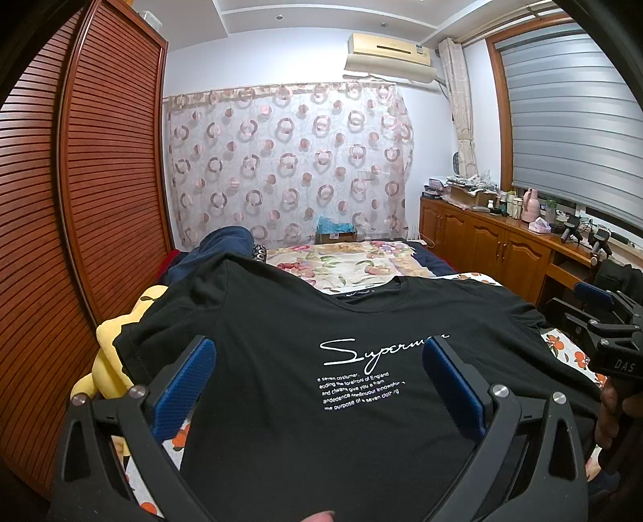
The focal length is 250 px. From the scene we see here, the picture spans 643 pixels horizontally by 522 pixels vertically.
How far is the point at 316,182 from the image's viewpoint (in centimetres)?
207.7

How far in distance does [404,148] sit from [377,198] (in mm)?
562

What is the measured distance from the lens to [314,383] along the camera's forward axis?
0.263 m

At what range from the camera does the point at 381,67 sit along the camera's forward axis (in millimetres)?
1592

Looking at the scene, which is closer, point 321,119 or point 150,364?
point 150,364

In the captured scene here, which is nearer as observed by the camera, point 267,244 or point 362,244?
point 362,244

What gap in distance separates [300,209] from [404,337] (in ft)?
6.324

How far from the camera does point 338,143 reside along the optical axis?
6.450 ft

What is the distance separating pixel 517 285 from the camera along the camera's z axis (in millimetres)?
1156

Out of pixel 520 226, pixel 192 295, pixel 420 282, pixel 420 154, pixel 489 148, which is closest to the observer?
pixel 192 295

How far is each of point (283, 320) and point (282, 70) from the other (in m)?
2.237

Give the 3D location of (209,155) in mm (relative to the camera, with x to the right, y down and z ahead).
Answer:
(-952, -962, 1835)

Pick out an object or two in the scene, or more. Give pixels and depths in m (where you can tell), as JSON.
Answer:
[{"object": "yellow plush toy", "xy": [109, 357]}, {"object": "bed", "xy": [354, 261], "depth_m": 1.345}, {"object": "black T-shirt", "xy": [306, 385], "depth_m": 0.258}]

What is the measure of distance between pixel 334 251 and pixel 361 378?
1228mm

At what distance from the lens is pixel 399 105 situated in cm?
185.7

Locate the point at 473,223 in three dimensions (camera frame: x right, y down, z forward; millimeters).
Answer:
(1131, -316, 1539)

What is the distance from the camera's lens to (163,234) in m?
1.119

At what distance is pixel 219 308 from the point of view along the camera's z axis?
0.913 feet
